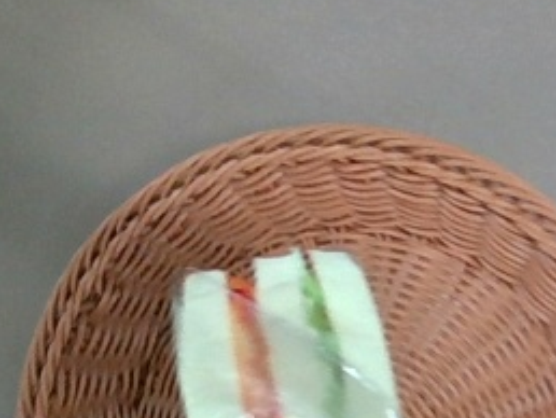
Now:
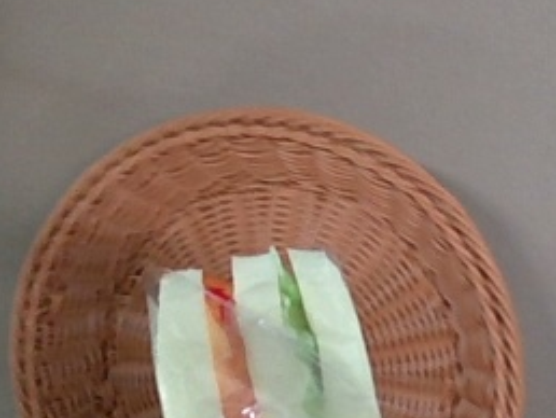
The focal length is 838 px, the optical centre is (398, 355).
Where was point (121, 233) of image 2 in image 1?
[212, 242]
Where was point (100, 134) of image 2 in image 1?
[221, 114]
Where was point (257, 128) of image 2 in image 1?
[430, 165]
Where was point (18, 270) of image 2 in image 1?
[71, 244]
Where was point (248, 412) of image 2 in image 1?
moved
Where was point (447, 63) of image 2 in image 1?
out of view
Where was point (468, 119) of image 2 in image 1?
out of view
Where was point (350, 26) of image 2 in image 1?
out of view
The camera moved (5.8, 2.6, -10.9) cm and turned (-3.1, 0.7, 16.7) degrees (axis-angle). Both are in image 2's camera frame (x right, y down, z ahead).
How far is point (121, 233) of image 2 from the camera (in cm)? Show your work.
Same point in image 1: (212, 242)
Lens distortion: small
Without the rotation = (212, 242) rotated by (3.1, -0.7, -16.7) degrees = (169, 256)
Parallax in x = 169 - 121 = 48 px
Pixels from centre = 169 - 398 = -229 px
Depth = (focal length * move right - pixels from centre * move ahead) / parallax = (838 * 5.8 - (-229) * (-10.9)) / 48 = (4860.4 - 2496.1) / 48 = 2364.3 / 48 = 49.3 cm
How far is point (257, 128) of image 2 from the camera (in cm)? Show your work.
Same point in image 1: (430, 165)
Lens distortion: small
Without the rotation = (430, 165) rotated by (3.1, -0.7, -16.7) degrees = (357, 118)
Parallax in x = 357 - 257 = 100 px
Pixels from centre = 357 - 398 = -41 px
Depth = (focal length * move right - pixels from centre * move ahead) / parallax = (838 * 5.8 - (-41) * (-10.9)) / 100 = (4860.4 - 446.9) / 100 = 4413.5 / 100 = 44.1 cm
